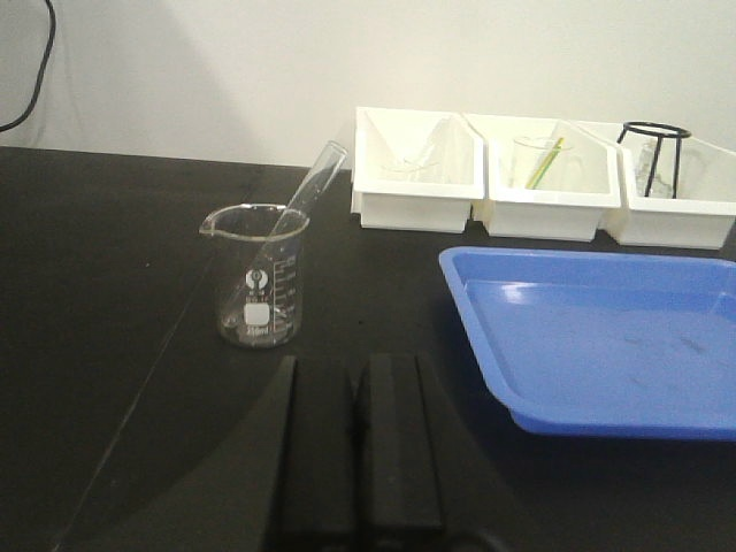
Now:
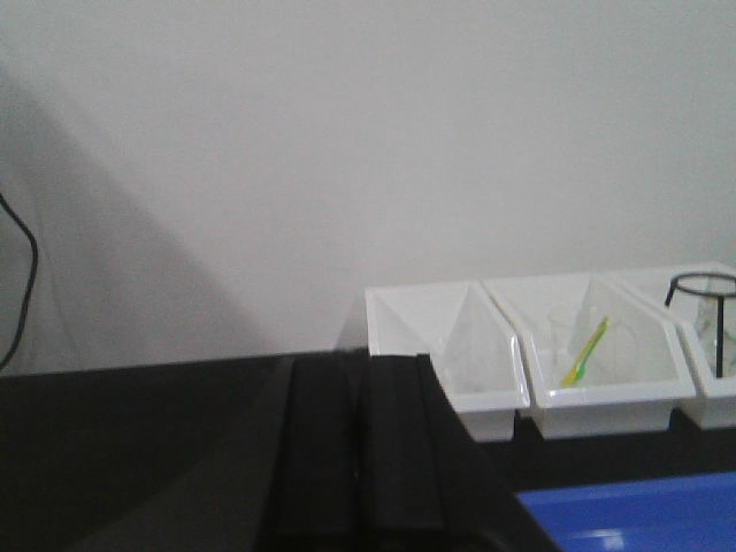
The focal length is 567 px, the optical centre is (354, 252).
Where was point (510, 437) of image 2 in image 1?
[461, 230]
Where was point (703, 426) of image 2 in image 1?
[621, 241]
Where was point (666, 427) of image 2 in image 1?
[591, 238]
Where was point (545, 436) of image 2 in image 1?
[490, 232]
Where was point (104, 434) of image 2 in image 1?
[110, 188]
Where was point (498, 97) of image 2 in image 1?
out of view
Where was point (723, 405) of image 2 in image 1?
[642, 223]
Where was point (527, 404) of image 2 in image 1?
[481, 197]
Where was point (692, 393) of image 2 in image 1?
[618, 206]
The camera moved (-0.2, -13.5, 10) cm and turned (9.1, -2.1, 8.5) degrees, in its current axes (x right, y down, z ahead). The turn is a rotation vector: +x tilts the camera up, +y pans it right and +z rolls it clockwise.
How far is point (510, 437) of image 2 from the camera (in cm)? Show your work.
Same point in image 1: (461, 230)
Lens distortion: small
Without the rotation = (461, 230) rotated by (-9.1, 2.1, -8.5) degrees = (485, 303)
Disparity in y = 303 - 437 = -134 px
Pixels from centre = 303 - 252 = 51 px
Depth = (focal length × move down - pixels from centre × move ahead) / disparity = (567 × (-13.5) - 51 × 10) / (-134) = (-7654.5 - 510) / (-134) = -8164.5 / (-134) = 60.9 cm
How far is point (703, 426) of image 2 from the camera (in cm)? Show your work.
Same point in image 1: (621, 241)
Lens distortion: small
Without the rotation = (621, 241) rotated by (-9.1, 2.1, -8.5) degrees = (650, 290)
Disparity in y = 290 - 426 = -136 px
Pixels from centre = 290 - 252 = 38 px
Depth = (focal length × move down - pixels from centre × move ahead) / disparity = (567 × (-13.5) - 38 × 10) / (-136) = (-7654.5 - 380) / (-136) = -8034.5 / (-136) = 59.1 cm
